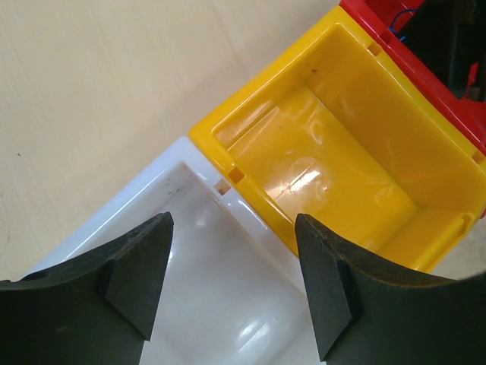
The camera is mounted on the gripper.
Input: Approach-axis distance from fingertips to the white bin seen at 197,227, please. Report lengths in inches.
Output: 1.5 in.
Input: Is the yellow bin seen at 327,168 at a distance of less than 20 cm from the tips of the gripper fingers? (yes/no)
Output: Yes.
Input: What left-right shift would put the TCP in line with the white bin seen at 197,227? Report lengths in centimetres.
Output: Left by 3.0 cm.
